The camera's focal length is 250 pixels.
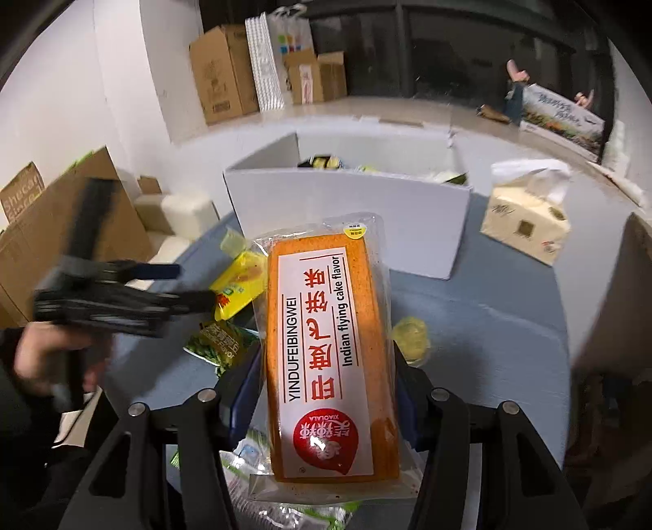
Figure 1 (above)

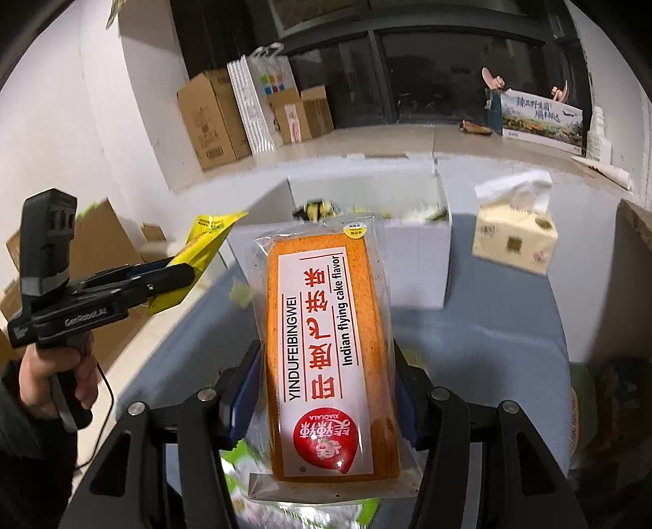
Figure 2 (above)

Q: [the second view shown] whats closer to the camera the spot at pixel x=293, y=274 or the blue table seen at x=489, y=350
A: The spot at pixel x=293, y=274.
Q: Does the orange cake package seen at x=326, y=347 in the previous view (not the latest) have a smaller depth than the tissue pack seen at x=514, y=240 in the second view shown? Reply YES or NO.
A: YES.
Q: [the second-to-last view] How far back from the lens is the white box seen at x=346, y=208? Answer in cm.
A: 25.5 centimetres.
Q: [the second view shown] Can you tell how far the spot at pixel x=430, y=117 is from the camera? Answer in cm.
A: 75.4 centimetres.
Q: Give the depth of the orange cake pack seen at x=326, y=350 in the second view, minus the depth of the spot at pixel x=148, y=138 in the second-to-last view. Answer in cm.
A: -65.2 centimetres.
